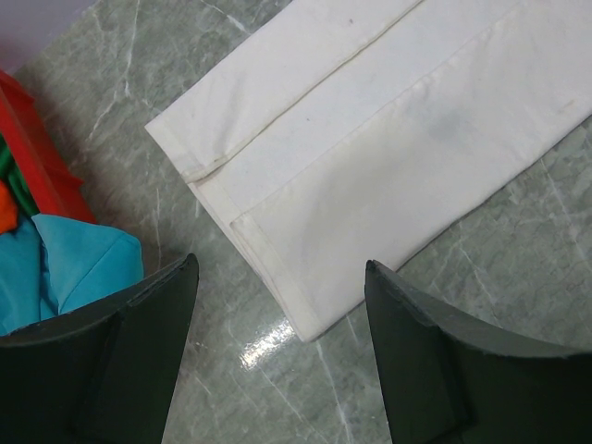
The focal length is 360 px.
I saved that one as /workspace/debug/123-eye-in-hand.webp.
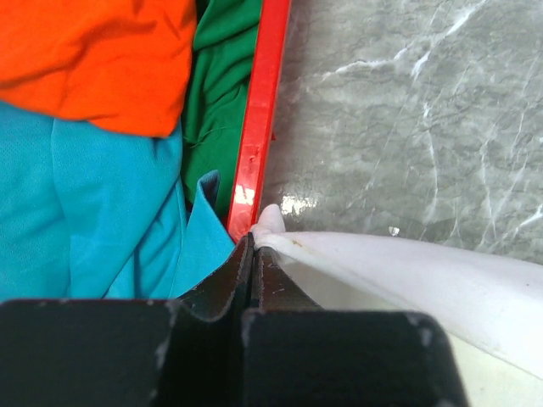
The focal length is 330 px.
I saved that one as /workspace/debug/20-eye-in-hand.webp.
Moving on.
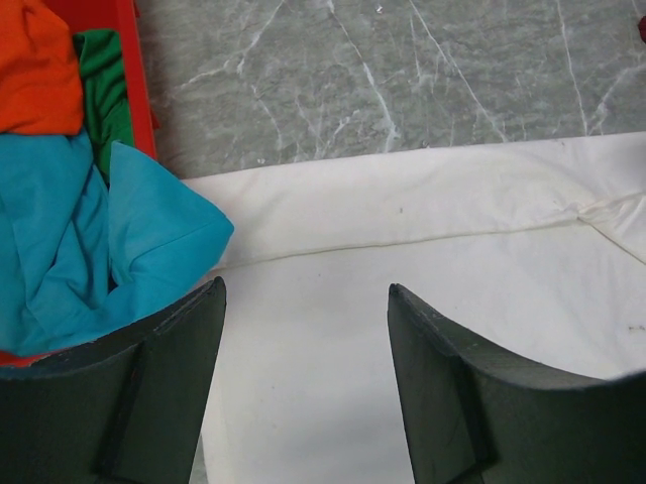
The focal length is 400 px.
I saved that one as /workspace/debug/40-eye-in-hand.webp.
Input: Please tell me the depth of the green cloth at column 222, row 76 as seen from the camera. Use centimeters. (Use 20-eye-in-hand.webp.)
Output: 22.1 cm
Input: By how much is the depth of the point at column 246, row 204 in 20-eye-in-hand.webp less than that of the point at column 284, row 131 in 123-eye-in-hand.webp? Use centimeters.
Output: 17.4 cm
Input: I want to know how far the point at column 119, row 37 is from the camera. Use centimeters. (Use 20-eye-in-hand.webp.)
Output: 18.7 cm
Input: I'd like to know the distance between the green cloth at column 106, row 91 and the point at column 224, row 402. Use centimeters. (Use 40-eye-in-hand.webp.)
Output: 30.6 cm
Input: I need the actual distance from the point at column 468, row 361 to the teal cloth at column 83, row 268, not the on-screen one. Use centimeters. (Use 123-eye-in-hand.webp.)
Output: 25.1 cm
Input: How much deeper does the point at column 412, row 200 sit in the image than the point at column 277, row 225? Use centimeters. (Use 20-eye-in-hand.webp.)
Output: 3.9 cm
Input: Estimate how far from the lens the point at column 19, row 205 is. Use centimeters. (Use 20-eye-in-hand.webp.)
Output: 20.4 cm
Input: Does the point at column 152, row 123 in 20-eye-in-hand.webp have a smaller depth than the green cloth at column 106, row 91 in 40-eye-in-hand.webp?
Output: yes
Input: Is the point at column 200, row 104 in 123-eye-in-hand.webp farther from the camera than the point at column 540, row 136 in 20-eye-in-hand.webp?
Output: yes
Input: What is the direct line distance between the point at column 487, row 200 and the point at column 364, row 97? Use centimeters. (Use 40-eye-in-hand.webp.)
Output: 17.2 cm
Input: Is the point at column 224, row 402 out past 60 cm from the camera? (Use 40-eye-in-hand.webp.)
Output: no
